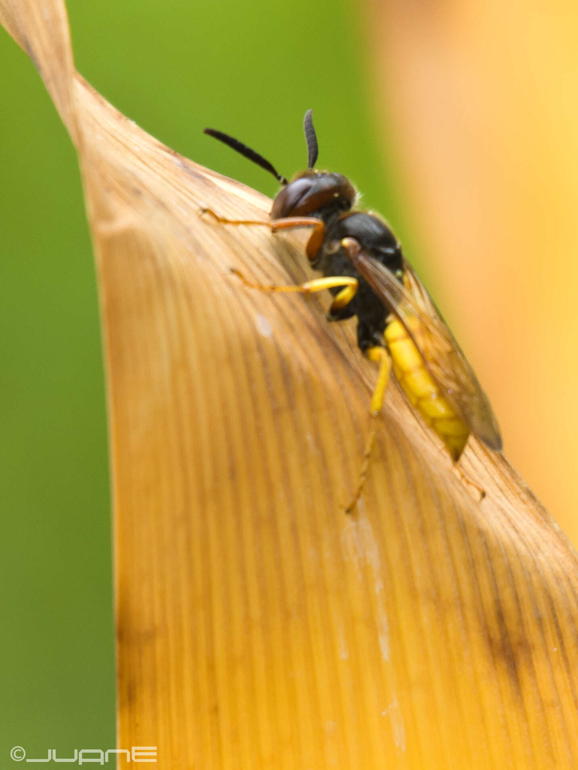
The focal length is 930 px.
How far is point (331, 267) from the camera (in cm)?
3.3
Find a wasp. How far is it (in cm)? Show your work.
Position in the image: (375, 301)
Edge pixels: (211, 129), (482, 495)
Apparent size = √((482 − 211)² + (495 − 129)²) = 455 px
Actual size ≈ 1.6 cm
Distance = focal length × actual size / apparent size = 930 × 1.6 / 455 = 3.3 cm
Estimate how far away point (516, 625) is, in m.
0.023
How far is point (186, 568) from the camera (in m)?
0.022
